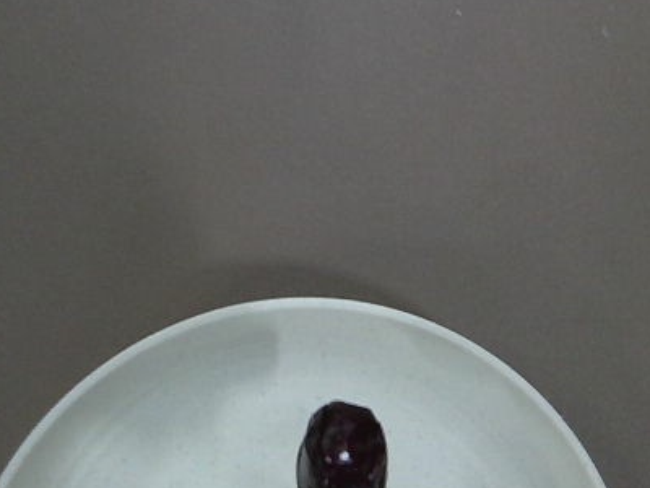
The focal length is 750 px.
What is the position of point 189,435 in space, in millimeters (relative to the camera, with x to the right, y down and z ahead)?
(-43, 60, 235)

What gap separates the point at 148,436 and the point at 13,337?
53mm

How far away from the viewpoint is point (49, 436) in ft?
0.686

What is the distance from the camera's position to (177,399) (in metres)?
0.230

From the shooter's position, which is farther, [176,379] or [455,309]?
[455,309]

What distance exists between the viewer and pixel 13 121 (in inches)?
9.31

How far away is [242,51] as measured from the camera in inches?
9.76

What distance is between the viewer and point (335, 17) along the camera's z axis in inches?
9.95

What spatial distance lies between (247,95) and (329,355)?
0.292 ft

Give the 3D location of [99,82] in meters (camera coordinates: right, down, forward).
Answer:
(-0.073, -0.053, 0.241)

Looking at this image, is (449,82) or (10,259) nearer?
(10,259)

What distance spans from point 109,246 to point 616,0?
0.194 m

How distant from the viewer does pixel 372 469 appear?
0.588 ft

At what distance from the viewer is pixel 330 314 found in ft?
0.730

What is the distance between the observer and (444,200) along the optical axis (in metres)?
0.255

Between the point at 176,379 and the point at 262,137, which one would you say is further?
the point at 262,137

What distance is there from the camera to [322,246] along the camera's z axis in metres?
0.249

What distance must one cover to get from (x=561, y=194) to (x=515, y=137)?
0.025 metres

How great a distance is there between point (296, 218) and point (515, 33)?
0.328 feet

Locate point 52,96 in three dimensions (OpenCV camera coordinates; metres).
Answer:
(-0.088, -0.047, 0.239)

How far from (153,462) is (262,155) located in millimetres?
104
